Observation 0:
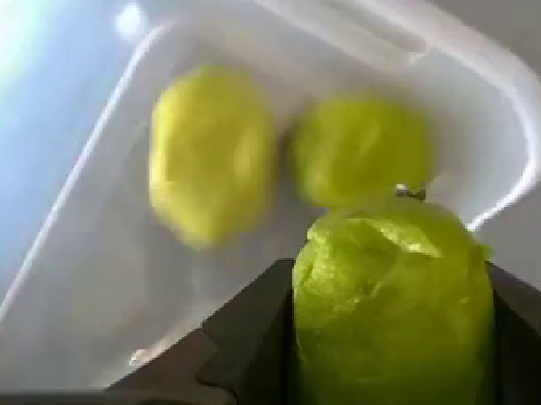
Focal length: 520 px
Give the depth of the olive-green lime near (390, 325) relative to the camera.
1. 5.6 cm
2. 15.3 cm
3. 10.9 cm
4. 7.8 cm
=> 4. 7.8 cm
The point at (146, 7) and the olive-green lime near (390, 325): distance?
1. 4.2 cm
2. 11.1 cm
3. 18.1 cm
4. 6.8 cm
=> 3. 18.1 cm
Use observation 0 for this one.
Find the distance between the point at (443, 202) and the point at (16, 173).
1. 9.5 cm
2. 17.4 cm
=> 2. 17.4 cm
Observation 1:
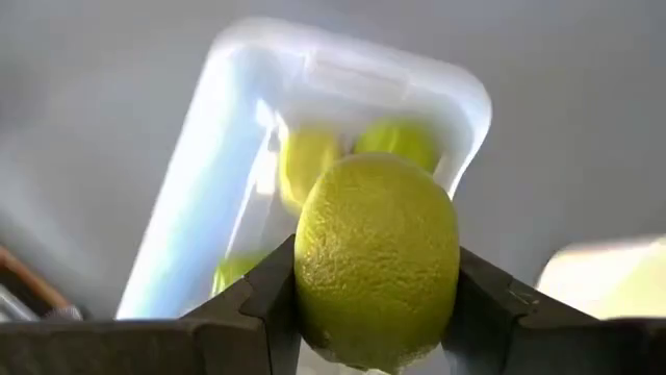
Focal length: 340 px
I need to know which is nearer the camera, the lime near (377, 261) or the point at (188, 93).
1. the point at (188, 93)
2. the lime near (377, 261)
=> 2. the lime near (377, 261)
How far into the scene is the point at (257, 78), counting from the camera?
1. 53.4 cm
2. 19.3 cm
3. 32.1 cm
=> 2. 19.3 cm
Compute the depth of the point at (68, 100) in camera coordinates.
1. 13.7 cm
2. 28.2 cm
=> 2. 28.2 cm
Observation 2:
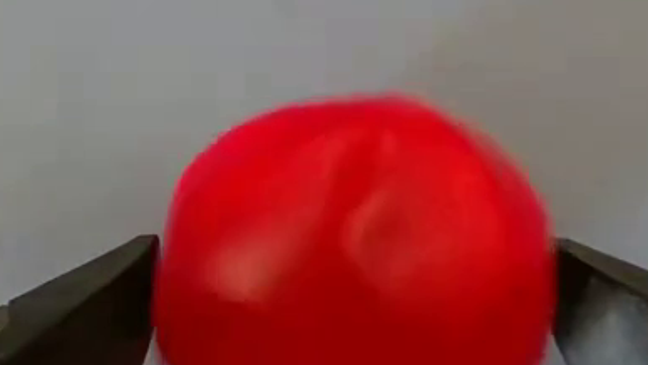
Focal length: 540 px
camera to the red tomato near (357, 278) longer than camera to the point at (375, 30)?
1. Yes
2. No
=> 2. No
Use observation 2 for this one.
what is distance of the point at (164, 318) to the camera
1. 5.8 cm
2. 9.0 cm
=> 2. 9.0 cm
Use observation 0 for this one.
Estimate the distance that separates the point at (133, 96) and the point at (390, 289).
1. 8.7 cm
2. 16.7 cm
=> 2. 16.7 cm
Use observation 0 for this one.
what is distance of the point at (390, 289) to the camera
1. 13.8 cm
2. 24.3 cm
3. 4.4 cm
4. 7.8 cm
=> 4. 7.8 cm
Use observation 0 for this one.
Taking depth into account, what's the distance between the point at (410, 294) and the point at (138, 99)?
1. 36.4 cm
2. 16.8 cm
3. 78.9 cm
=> 2. 16.8 cm
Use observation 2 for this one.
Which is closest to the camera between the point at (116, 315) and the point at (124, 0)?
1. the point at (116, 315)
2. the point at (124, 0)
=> 1. the point at (116, 315)
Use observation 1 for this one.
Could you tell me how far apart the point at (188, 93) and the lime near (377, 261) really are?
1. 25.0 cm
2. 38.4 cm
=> 1. 25.0 cm
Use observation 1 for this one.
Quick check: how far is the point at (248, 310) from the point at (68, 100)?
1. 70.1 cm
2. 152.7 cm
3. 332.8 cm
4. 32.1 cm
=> 4. 32.1 cm
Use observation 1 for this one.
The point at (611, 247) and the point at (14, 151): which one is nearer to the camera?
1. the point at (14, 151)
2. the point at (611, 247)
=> 2. the point at (611, 247)
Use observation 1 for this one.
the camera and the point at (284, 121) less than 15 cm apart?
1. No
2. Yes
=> 1. No
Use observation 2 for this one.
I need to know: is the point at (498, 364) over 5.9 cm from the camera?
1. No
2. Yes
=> 2. Yes
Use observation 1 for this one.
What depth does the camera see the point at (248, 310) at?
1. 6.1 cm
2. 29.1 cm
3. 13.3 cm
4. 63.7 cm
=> 1. 6.1 cm
